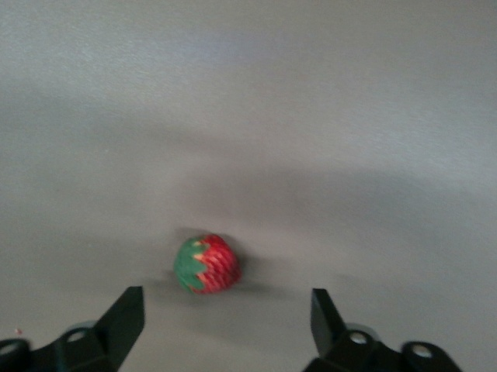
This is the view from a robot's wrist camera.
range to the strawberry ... 0.155 m
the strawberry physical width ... 0.032 m
